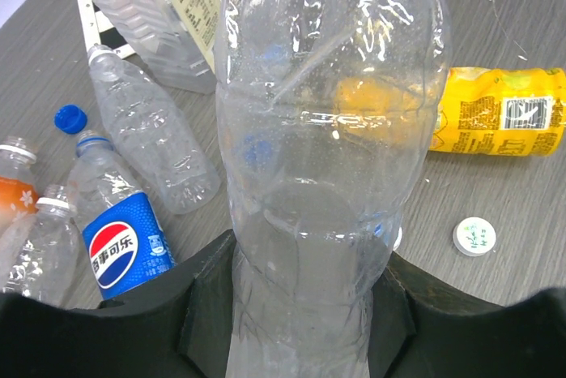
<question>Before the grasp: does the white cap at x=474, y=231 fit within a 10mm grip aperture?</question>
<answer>no</answer>
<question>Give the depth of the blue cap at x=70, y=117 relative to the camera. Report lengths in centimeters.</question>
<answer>Around 37.9cm.</answer>
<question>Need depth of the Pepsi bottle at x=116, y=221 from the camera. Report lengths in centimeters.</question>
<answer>I'd estimate 28.4cm.</answer>
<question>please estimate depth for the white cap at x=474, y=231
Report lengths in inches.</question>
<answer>Somewhere near 10.8in.</answer>
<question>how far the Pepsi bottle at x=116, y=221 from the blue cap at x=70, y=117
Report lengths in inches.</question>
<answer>Straight line: 6.9in.</answer>
